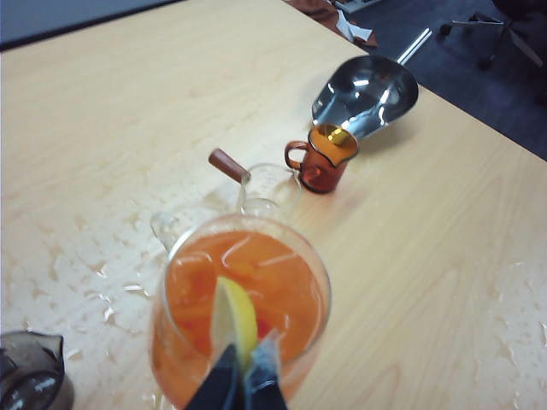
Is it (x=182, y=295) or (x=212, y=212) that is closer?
(x=182, y=295)

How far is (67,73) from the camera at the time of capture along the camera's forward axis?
0.489m

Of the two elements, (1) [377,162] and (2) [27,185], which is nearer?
(2) [27,185]

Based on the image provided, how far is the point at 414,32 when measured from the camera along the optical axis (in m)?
2.631

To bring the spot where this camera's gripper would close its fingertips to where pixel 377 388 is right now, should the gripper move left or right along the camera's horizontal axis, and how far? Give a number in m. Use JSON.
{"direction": "right", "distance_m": 0.092}

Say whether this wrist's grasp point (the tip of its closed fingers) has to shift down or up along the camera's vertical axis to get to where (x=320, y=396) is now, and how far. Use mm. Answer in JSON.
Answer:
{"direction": "down", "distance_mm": 119}

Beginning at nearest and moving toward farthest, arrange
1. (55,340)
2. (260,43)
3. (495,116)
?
1. (55,340)
2. (260,43)
3. (495,116)

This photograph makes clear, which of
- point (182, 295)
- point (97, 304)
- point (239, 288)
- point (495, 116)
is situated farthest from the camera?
point (495, 116)

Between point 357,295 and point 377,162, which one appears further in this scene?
point 377,162

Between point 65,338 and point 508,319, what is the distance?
1.378 feet

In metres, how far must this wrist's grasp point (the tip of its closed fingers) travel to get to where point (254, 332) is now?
0.008

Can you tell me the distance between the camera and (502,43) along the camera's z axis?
9.144 ft

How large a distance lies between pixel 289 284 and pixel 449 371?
0.273 m

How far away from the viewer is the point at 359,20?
8.406 ft

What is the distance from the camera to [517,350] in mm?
388

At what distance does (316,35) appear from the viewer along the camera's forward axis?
699 mm

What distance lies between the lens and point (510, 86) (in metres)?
2.443

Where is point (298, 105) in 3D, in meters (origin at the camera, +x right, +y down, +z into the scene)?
(0.026, -0.145, 0.558)

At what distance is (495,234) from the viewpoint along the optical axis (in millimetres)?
483

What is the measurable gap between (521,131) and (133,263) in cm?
233.5

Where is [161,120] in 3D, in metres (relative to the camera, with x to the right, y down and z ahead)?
(-0.147, -0.104, 0.476)

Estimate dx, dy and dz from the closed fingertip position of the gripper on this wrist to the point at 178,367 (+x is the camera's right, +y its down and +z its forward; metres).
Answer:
(-0.029, 0.022, 0.049)

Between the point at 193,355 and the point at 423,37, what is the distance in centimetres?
63.3

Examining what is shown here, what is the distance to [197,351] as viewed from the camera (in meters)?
0.136

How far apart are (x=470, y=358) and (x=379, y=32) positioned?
8.257ft

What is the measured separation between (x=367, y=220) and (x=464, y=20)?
3147mm

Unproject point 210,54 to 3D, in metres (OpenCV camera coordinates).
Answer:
(-0.106, -0.229, 0.587)
